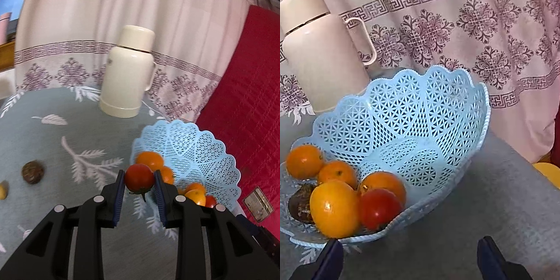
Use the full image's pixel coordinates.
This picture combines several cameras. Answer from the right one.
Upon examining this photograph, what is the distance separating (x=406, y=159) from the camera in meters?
0.24

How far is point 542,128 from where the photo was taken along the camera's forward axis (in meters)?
0.93

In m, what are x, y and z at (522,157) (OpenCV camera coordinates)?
(0.092, 0.013, 0.205)

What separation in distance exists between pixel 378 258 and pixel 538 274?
0.11m

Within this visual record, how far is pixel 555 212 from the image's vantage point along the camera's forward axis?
14.6 centimetres

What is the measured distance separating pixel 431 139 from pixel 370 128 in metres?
0.08

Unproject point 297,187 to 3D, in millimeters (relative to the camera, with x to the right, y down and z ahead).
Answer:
(-124, 45, 222)

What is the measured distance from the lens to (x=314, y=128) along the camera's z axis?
276 mm

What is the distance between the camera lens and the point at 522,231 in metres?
0.14

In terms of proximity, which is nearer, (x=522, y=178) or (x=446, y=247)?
(x=446, y=247)

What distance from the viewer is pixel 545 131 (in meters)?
0.95

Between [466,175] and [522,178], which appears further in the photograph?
[466,175]

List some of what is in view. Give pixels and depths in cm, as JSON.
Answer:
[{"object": "dark brown rough fruit", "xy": [301, 207], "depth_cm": 17.4}]

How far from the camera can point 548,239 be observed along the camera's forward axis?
0.427ft

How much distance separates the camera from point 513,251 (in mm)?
131

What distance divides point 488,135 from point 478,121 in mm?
60

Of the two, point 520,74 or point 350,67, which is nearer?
point 350,67

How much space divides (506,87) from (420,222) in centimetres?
69.2
